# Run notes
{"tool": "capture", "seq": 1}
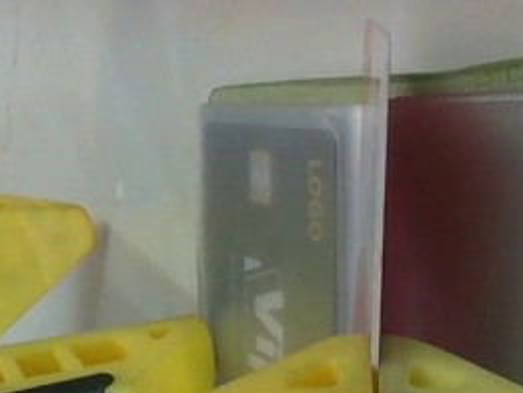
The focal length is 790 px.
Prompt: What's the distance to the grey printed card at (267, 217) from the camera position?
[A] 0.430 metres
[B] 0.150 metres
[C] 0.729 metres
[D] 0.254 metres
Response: B

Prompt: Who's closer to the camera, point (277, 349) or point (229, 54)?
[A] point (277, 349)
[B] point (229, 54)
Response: A

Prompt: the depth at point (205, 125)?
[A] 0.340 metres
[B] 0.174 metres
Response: B

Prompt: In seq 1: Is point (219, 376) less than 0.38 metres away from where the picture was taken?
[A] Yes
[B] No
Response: A

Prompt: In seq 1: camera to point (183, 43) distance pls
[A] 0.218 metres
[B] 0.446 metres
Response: A

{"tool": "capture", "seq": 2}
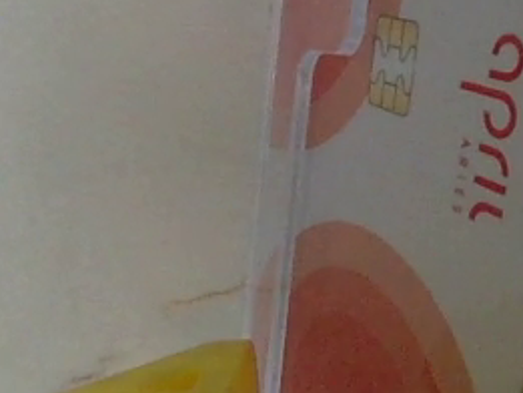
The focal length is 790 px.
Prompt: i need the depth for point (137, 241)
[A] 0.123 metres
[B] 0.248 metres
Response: A

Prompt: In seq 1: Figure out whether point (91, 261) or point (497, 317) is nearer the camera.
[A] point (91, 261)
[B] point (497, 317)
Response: B

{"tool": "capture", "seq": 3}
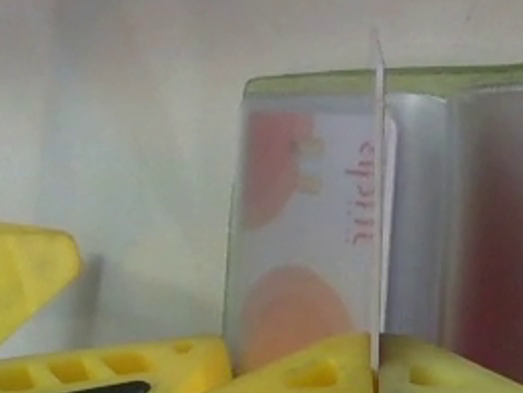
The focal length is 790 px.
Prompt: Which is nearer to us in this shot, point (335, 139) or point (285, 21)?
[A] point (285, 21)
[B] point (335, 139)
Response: B

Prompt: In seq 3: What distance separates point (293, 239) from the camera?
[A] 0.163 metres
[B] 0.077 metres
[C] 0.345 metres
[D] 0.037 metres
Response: A

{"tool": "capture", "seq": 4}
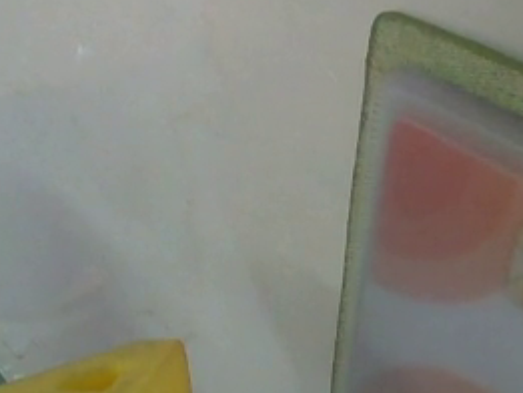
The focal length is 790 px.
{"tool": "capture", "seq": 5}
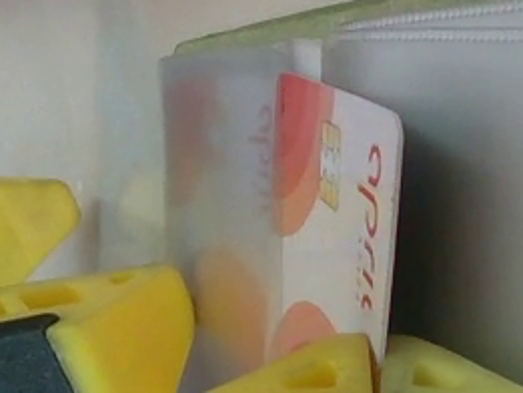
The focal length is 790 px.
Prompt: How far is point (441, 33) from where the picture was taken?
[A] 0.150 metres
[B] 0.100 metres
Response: B

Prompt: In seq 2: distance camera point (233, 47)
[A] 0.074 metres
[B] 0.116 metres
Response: B

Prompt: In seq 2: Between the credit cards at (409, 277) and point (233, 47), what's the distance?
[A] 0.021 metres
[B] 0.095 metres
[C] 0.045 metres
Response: C

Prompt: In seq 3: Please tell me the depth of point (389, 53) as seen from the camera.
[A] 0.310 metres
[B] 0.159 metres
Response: B

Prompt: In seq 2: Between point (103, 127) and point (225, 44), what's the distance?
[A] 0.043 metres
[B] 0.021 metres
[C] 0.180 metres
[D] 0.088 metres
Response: B

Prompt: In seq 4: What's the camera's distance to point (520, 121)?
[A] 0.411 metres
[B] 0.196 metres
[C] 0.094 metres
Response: C

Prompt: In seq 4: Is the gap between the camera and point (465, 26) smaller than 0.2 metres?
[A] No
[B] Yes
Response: B

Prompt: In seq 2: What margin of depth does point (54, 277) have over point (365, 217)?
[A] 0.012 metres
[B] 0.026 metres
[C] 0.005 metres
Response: B

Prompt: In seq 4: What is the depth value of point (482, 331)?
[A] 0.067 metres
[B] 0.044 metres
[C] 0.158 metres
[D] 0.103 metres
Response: D

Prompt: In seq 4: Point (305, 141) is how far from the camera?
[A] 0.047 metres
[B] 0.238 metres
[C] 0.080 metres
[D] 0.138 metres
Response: D

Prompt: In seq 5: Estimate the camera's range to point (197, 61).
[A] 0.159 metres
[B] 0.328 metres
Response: A

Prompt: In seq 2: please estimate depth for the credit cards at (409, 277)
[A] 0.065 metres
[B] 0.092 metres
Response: B

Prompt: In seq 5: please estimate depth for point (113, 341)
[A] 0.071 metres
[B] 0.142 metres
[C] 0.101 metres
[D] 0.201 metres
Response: B

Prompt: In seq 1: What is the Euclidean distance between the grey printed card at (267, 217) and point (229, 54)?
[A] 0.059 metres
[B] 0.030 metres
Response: A

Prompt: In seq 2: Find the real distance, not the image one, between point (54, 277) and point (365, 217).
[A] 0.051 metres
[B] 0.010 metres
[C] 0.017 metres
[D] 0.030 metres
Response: A

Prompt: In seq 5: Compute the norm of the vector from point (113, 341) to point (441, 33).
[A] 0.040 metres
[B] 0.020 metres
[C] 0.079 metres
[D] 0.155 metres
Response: C

